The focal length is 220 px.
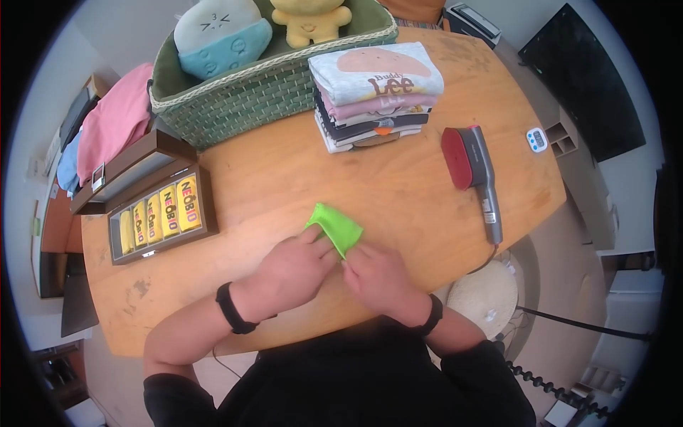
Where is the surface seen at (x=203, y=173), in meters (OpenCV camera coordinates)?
(-0.240, -0.081, 0.325)

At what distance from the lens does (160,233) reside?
30.0cm

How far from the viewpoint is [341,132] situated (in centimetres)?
31.5

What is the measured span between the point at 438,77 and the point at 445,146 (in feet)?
0.532

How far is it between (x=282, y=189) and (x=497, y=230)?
43.1 cm

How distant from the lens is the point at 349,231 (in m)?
0.329

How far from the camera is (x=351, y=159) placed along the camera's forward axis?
1.257ft

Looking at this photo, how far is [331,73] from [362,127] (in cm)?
11.1

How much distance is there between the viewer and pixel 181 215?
0.304 meters

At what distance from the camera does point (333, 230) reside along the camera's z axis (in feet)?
1.053

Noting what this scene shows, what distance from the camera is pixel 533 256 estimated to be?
1.236 m

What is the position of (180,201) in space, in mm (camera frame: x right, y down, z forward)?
(-277, -30, 306)

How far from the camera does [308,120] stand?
0.383 meters

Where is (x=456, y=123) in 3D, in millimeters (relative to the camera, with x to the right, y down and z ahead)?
(271, -220, 417)

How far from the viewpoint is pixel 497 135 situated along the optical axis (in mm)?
431
